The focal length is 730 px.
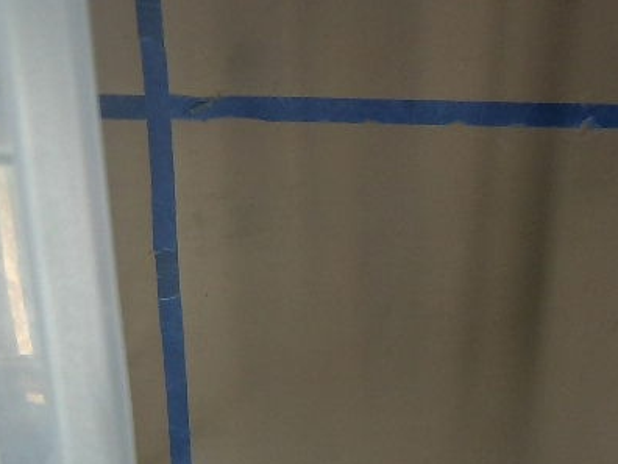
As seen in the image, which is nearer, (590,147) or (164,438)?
(590,147)

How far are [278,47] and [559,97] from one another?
114 mm

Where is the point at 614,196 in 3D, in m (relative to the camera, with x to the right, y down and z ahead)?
(0.129, -0.015, 0.300)

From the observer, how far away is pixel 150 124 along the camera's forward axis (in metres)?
0.305

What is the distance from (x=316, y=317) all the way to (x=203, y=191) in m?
0.075

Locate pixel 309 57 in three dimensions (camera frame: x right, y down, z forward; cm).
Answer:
(0.1, -6.9, 29.2)

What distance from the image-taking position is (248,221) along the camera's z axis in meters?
0.315

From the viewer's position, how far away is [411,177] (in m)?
0.304

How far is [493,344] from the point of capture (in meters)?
0.324

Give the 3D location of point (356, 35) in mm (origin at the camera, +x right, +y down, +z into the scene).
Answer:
(19, -77, 288)

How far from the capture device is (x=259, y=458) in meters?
0.351

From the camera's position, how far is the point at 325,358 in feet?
1.091

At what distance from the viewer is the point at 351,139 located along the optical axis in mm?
301

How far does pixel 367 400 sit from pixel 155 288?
0.110 m

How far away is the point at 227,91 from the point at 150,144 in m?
0.039

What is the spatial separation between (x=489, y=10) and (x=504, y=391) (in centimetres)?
16.9

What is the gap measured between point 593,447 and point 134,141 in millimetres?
253

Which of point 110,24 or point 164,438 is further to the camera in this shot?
point 164,438

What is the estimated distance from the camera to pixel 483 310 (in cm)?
32.0

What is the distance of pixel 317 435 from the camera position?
1.132 feet
